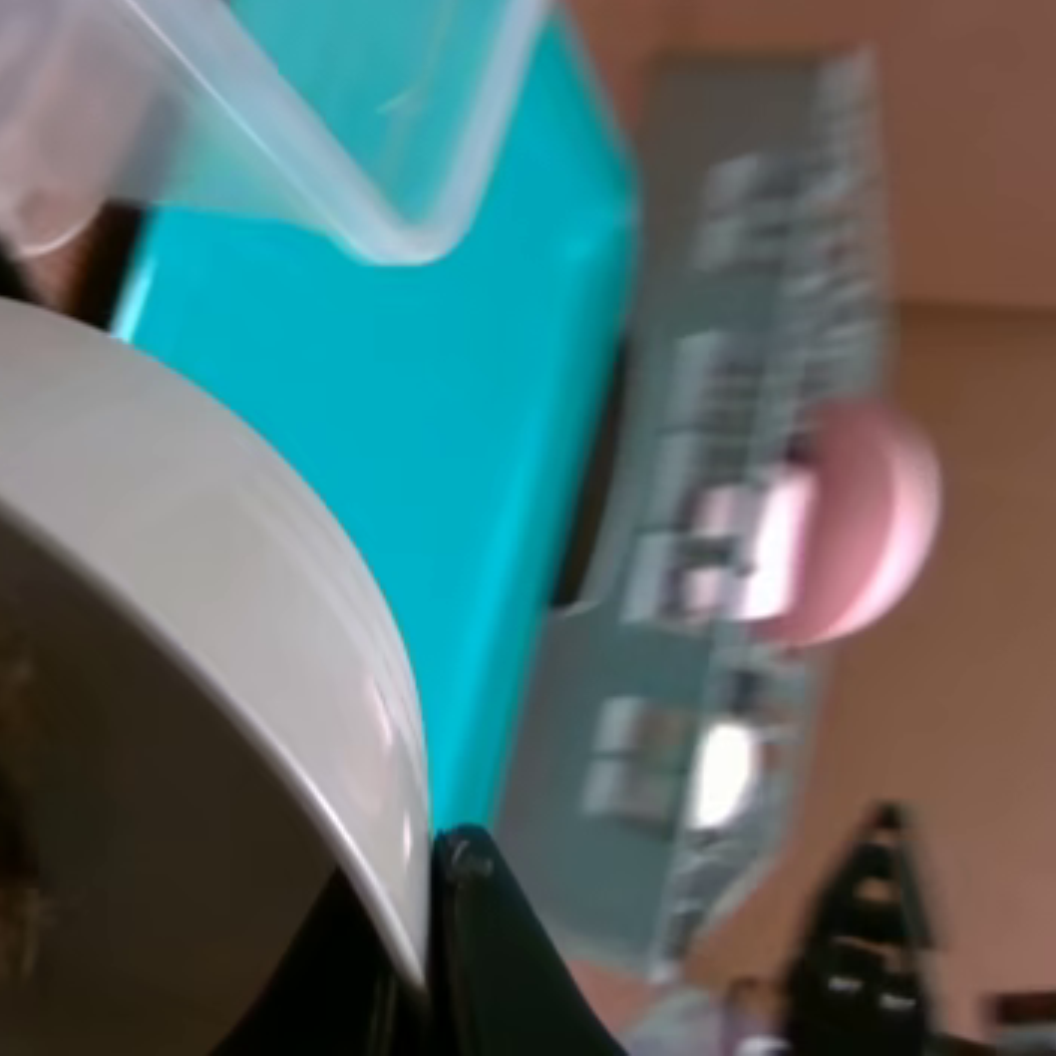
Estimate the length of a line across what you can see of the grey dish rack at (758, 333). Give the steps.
True size ≈ 46.7 cm
Opposite edges: (616, 964), (803, 58)
Apparent size = √((803 - 616)² + (964 - 58)²) = 925 px
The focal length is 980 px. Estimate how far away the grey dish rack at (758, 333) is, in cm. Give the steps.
Distance = focal length × true size / apparent size = 980 × 46.7 / 925 = 49.5 cm
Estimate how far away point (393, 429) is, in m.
0.352
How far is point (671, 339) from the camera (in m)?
0.504
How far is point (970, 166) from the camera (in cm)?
80.0
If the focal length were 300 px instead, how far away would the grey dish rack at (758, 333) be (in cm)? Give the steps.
Distance = focal length × true size / apparent size = 300 × 46.7 / 925 = 15.1 cm
